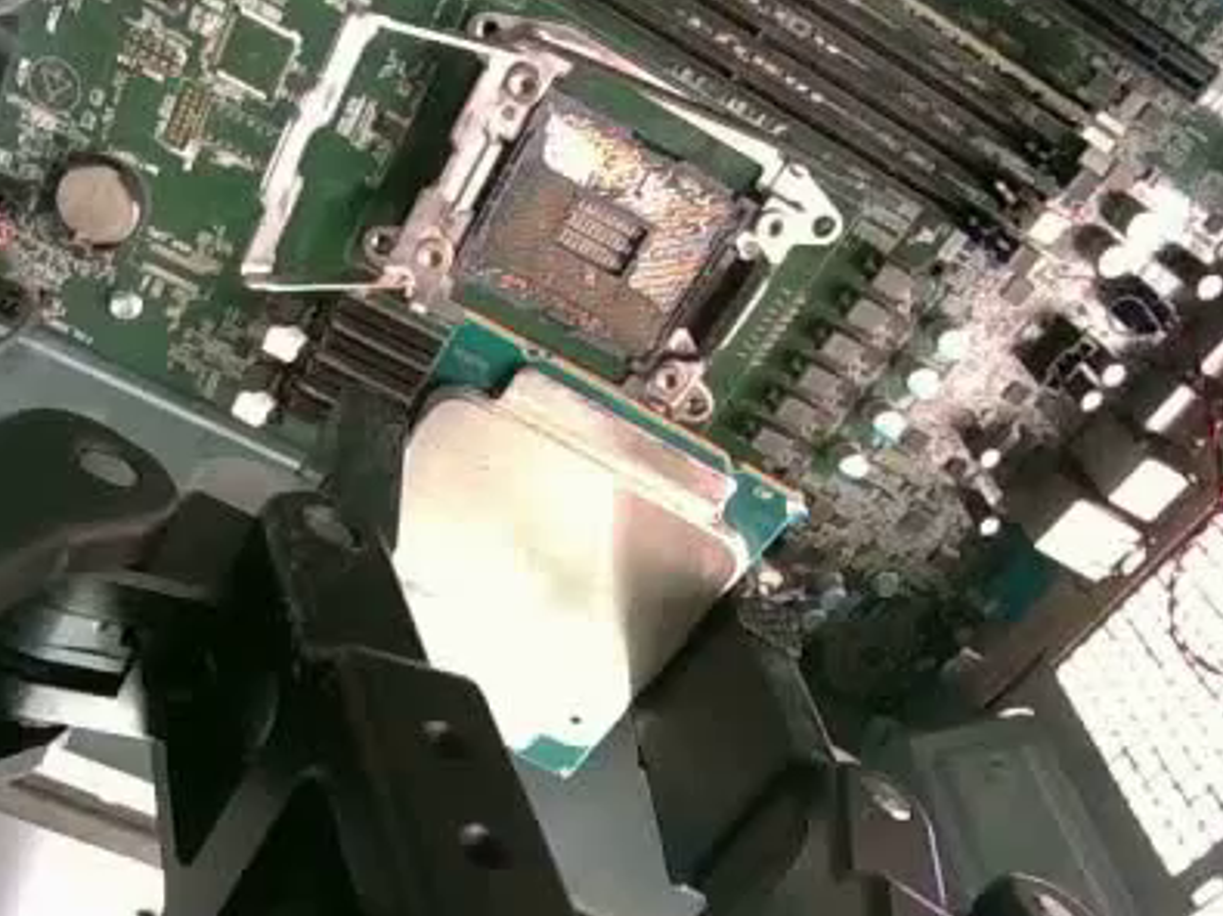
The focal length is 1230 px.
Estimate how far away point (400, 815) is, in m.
0.080
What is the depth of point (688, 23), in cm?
27.4
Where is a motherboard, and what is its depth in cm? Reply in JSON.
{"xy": [853, 181], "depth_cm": 29.5}
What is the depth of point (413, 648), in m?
0.103
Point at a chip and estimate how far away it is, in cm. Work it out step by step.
Pixel: (599, 233)
Edges: (497, 182), (698, 292)
Span in the image = sqrt((698 - 497)^2 + (292 - 182)^2) = 229 px
True span: about 5.8 cm
Distance from the camera = focal length * true span / span in the image = 1230 * 5.8 / 229 = 31.2 cm
